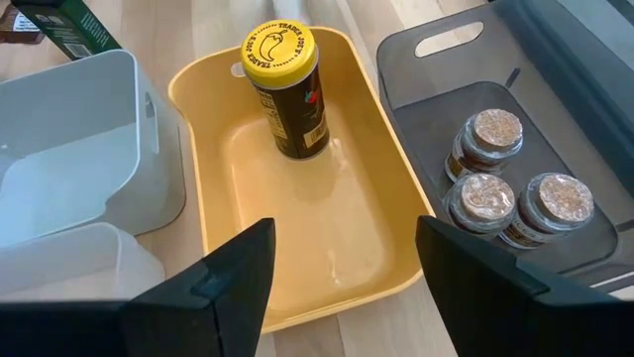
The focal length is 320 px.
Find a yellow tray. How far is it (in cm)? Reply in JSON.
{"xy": [214, 84], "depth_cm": 26.8}
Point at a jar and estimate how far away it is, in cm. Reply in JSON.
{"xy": [287, 89], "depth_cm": 20.7}
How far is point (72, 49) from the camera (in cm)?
36.6
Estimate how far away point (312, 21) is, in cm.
37.5
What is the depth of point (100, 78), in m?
0.283
